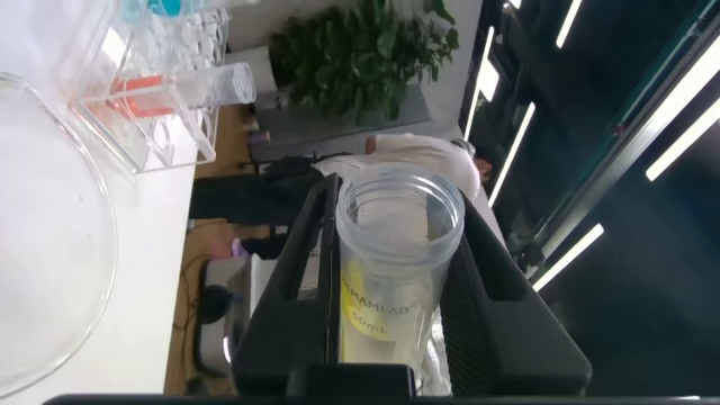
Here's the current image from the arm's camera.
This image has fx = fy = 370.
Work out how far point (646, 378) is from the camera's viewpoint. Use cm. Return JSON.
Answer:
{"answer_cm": 372.6}
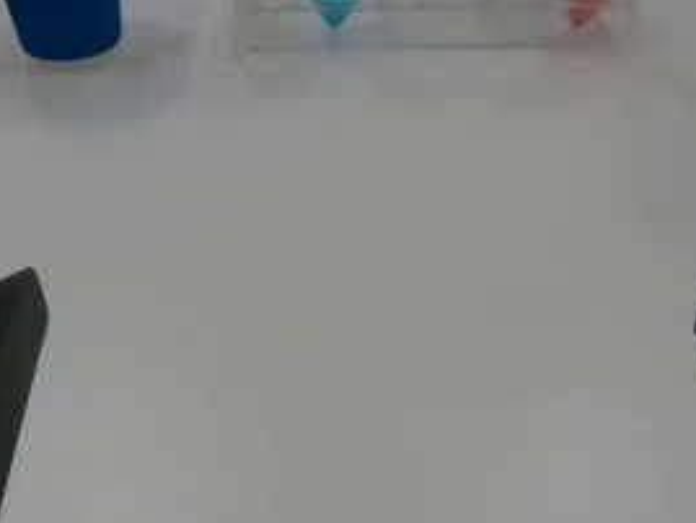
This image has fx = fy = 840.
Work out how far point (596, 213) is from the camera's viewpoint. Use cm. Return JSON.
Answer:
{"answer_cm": 38.9}
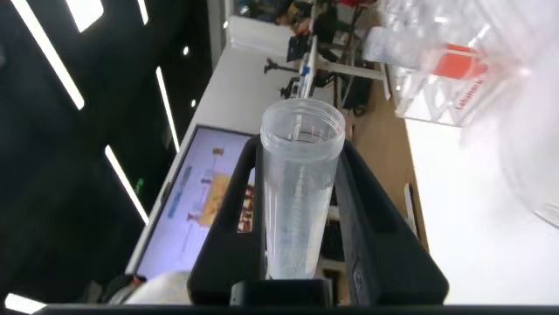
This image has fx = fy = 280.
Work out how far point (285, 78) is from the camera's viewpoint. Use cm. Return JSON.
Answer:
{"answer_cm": 438.7}
